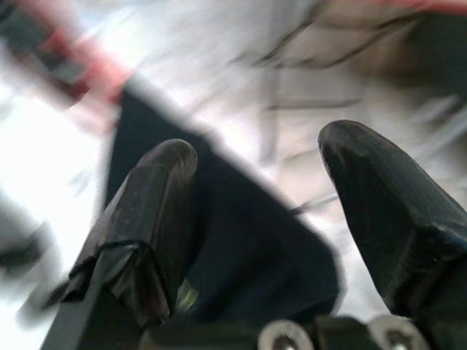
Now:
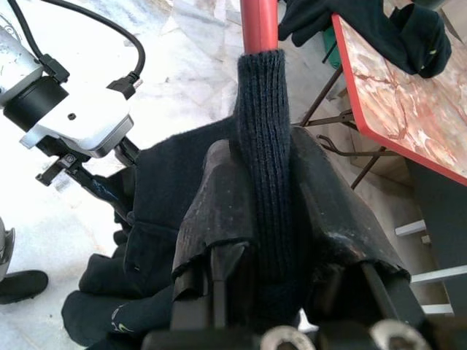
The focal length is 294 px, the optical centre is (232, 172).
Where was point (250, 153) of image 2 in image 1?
moved
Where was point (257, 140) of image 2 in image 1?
moved
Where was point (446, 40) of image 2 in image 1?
out of view
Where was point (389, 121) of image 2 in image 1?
out of view
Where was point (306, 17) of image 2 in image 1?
out of view
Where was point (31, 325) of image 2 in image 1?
hidden
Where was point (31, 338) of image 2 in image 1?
hidden
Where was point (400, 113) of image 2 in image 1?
out of view
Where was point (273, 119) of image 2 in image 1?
moved
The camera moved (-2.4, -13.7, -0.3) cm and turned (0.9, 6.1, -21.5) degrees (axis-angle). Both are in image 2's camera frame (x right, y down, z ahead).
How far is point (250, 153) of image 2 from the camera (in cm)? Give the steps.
Match in image 1: it moved, so can't triangulate
Depth by eye ≈ 7.1 cm
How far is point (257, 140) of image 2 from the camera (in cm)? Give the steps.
Match in image 1: it moved, so can't triangulate
Depth by eye ≈ 7.0 cm
